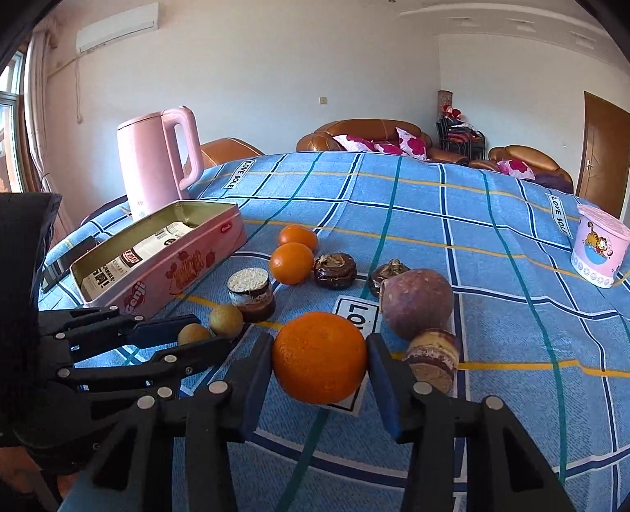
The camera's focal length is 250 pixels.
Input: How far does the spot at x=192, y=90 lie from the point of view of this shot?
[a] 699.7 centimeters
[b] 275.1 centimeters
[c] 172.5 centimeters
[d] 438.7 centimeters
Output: c
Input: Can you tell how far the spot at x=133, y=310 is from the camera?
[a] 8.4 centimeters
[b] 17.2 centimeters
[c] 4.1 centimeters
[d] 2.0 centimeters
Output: b
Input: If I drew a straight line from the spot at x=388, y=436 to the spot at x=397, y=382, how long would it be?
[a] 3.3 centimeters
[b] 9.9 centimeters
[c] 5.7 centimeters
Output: c
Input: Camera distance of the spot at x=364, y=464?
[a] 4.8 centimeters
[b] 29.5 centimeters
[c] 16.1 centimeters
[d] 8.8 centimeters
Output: d
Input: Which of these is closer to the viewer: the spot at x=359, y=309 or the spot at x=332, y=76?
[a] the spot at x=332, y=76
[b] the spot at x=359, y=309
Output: b
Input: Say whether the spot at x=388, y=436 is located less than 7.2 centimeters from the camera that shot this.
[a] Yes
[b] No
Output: b
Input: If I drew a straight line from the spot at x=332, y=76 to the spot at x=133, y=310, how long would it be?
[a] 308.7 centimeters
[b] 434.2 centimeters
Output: a
